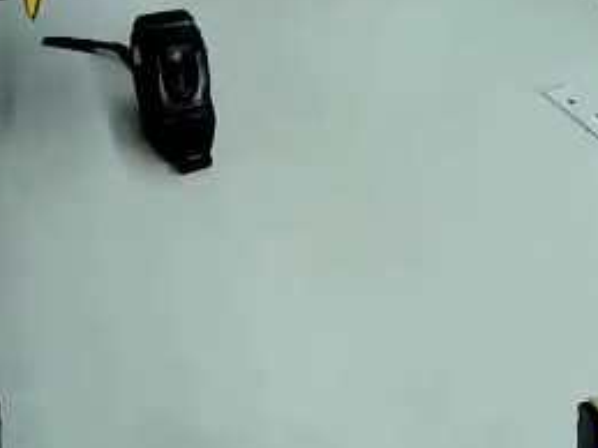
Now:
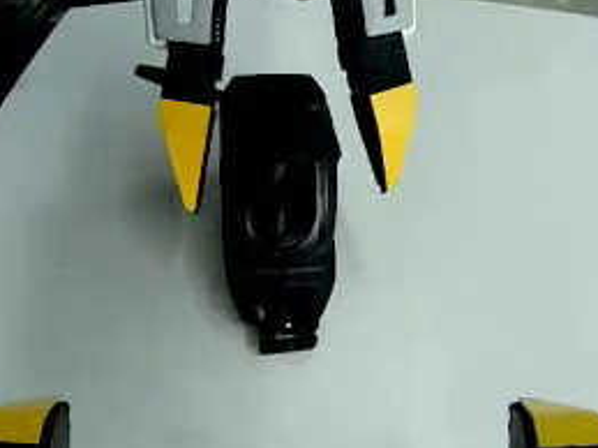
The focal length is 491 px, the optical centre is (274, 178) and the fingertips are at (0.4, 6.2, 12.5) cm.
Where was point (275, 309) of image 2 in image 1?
[183, 145]
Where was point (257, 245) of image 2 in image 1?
[165, 103]
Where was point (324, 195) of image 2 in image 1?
[202, 70]
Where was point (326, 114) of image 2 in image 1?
[195, 27]
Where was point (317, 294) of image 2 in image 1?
[207, 132]
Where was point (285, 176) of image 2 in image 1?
[181, 57]
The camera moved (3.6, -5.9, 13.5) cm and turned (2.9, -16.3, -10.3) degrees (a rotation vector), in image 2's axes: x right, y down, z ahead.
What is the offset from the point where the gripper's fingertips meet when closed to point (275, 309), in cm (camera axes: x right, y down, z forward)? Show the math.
In image 1: (183, 145)
Lens distortion: small
Corrected for the turn = (183, 145) rotated by (-2.9, 16.3, 10.3) degrees = (328, 167)
Disparity in y = 167 - 309 = -142 px
Pixels from centre = 167 - 178 = -11 px
Depth = (focal length * move down - pixels from centre * move ahead) / disparity = (491 * (-5.9) - (-11) * 13.5) / (-142) = (-2896.9 - (-148.5)) / (-142) = -2748.4 / (-142) = 19.4 cm
Right of the camera = (x - centre x) * depth / focal length = (275 - 274) * 19.4 / 491 = 0.0 cm
Down from the camera = (y - centre y) * depth / focal length = (309 - 178) * 19.4 / 491 = 5.2 cm
Offset = (right, down, depth) - fingertips = (0.0, 5.2, 19.4) - (0.4, 6.2, 12.5) = (-0.4, -1.0, 6.9) cm
Between the fingers? no
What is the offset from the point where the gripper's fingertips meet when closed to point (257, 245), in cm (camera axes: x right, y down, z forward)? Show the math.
In image 1: (165, 103)
Lens distortion: small
Corrected for the turn = (165, 103) rotated by (-2.9, 16.3, 10.3) degrees = (319, 124)
Disparity in y = 124 - 245 = -121 px
Pixels from centre = 124 - 178 = -54 px
Depth = (focal length * move down - pixels from centre * move ahead) / disparity = (491 * (-5.9) - (-54) * 13.5) / (-121) = (-2896.9 - (-729)) / (-121) = -2167.9 / (-121) = 17.9 cm
Right of the camera = (x - centre x) * depth / focal length = (257 - 274) * 17.9 / 491 = -0.6 cm
Down from the camera = (y - centre y) * depth / focal length = (245 - 178) * 17.9 / 491 = 2.4 cm
Offset = (right, down, depth) - fingertips = (-0.6, 2.4, 17.9) - (0.4, 6.2, 12.5) = (-1.0, -3.8, 5.4) cm
Between the fingers? no
